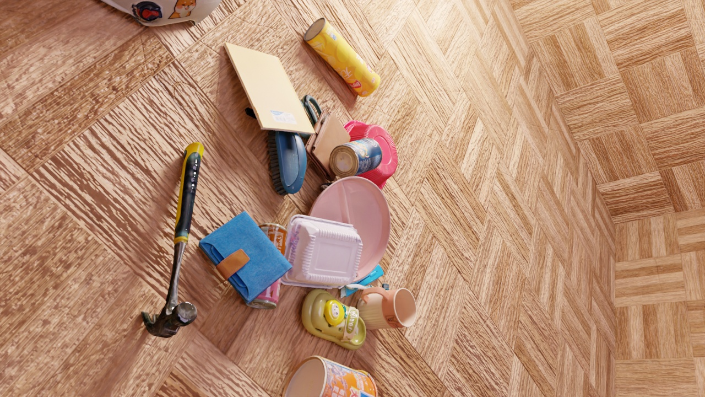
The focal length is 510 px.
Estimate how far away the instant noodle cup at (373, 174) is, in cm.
124.4
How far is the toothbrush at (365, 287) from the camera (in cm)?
113.0
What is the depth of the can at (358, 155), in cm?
111.1
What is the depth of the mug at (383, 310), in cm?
109.9
